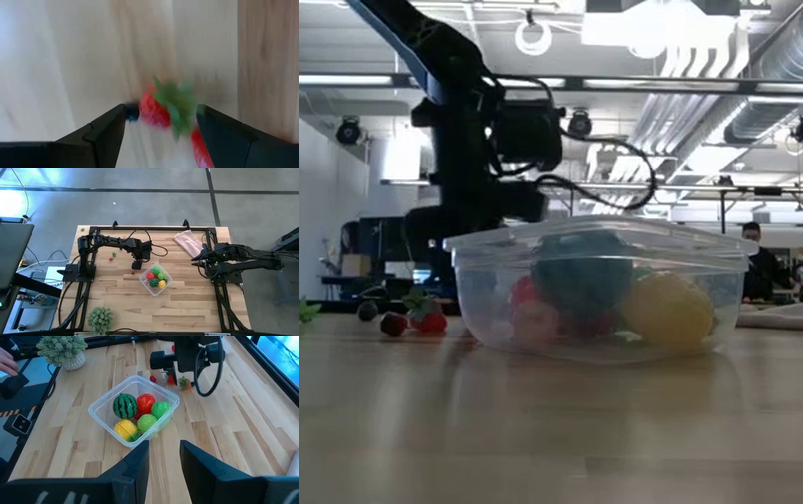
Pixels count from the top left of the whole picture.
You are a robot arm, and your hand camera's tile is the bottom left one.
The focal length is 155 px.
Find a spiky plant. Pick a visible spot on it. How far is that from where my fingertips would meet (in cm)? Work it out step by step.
Where the fingertips would meet: pixel (167, 446), depth ≈ 10.9 cm
Spiky plant: pixel (63, 349), depth ≈ 53.1 cm
Forward = object depth − fingertip depth = 53.1 − 10.9 = 42.2 cm
Right of the fingertips ≈ -32.5 cm
Down from the fingertips ≈ -26.5 cm
Straight-line distance = √(forward² + right² + down²) = √(42.2² + (-32.5)² + (-26.5)²) = 59.5 cm
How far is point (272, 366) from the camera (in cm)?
48.3
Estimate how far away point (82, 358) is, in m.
0.608
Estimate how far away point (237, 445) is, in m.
0.351
